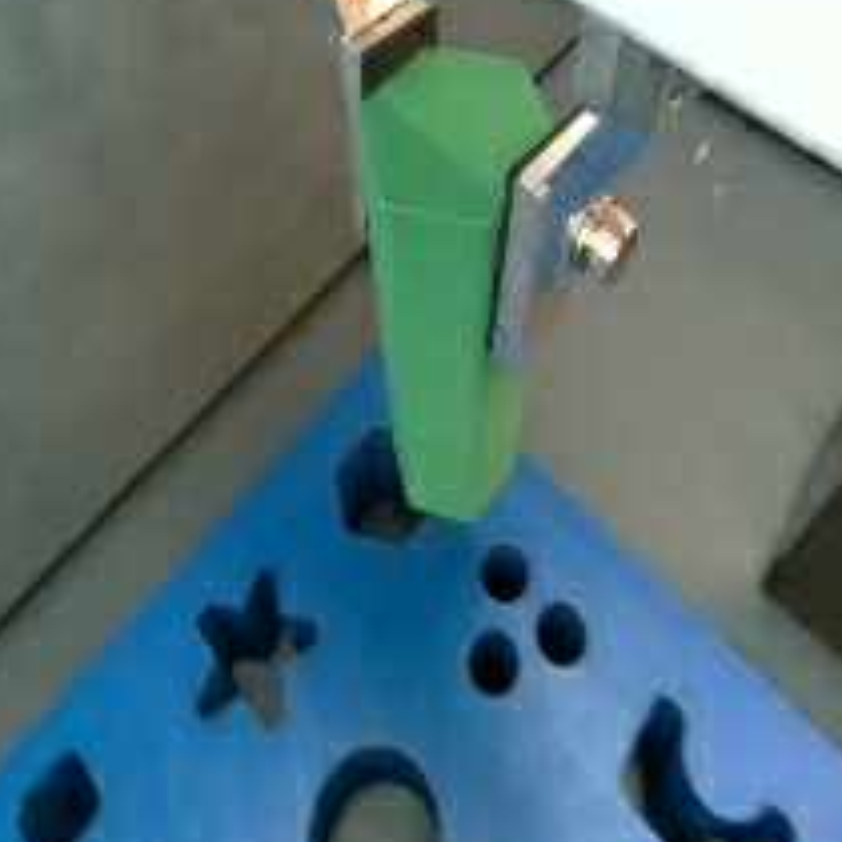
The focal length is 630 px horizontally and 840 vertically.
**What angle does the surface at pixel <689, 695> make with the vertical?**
About 89°.

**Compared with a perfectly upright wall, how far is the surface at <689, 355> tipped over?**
About 90°.

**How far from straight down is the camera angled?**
About 33°.

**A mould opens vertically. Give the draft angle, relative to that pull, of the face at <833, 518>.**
About 2°.

